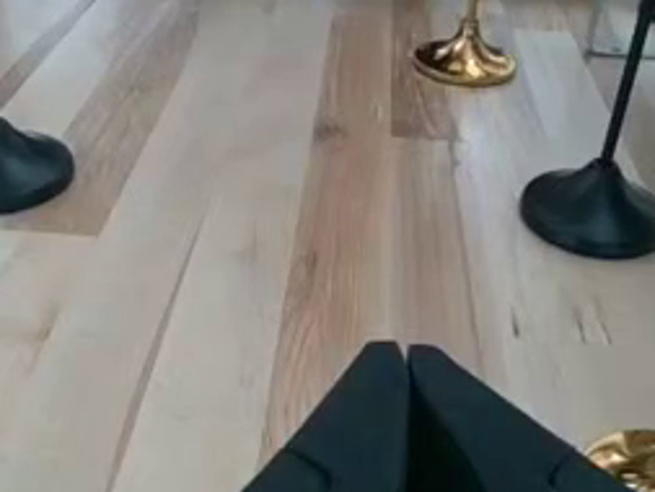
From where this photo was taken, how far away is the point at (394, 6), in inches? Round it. I'd estimate 25 in.
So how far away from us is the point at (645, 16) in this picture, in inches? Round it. Close to 14 in.
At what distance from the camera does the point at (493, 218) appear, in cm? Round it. Approximately 40 cm.
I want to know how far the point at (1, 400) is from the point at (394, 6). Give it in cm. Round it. Close to 45 cm.
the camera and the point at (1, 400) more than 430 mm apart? no
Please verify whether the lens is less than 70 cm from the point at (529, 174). yes
